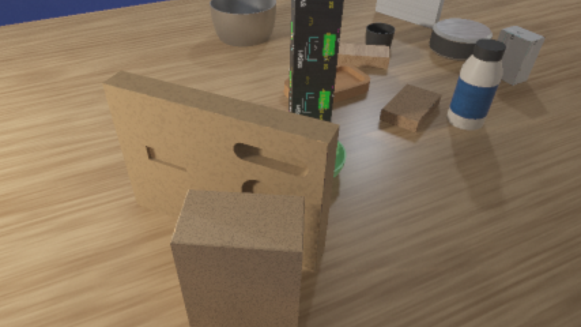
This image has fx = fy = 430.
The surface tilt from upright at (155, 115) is 0 deg.
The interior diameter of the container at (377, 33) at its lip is 4.2 cm.
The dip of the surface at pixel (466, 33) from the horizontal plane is 2 deg.
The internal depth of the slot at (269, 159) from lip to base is 1.0 cm.
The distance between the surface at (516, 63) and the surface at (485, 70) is 14.8 cm.
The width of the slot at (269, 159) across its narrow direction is 1.5 cm.
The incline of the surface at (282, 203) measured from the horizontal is 0 deg.
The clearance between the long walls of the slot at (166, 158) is 1.5 cm.
